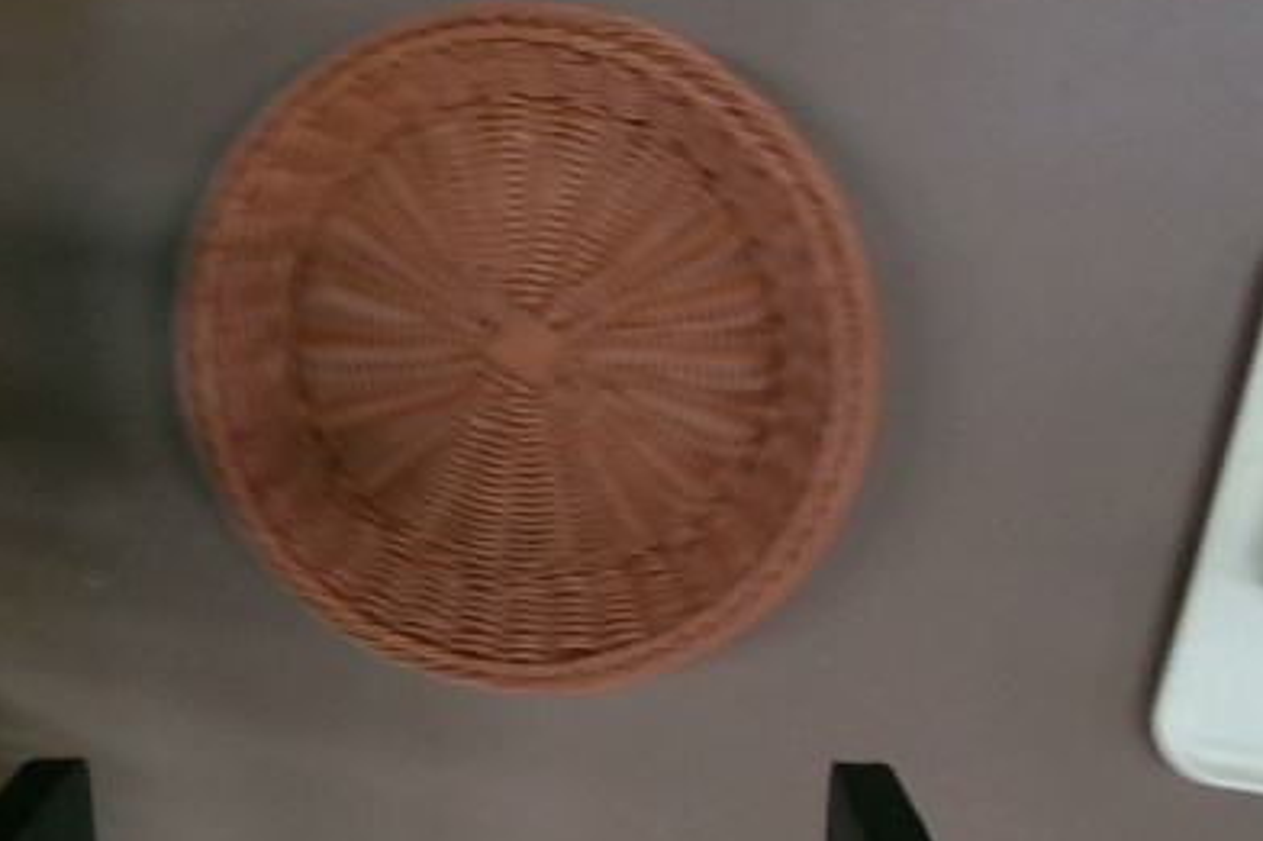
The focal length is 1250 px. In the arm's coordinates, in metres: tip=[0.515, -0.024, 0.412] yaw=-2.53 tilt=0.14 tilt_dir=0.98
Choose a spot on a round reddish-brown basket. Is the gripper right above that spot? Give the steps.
Round reddish-brown basket: pixel (530, 317)
Spot straight below the gripper: (648, 305)
Offset right in the image: about -0.053 m
Offset up in the image: about -0.006 m
Image right, in the arm's axes = (cos(yaw), sin(yaw)) = (cos(-2.53), sin(-2.53)) = (-0.819, -0.574)
Image up, in the arm's axes = (-sin(yaw), cos(yaw)) = (0.574, -0.819)
Move = offset right * image right + offset up * image up = -0.053 * (-0.819, -0.574) + (-0.006) * (0.574, -0.819) = (0.040, 0.035) m
New position = tip + move = (0.515, -0.024) + (0.040, 0.035) = (0.555, 0.011) m
Length of the move = sqrt(0.040^2 + 0.035^2) = 0.053 m
Lined up (within 0.02 m)? 0.053 >= 0.02, so no
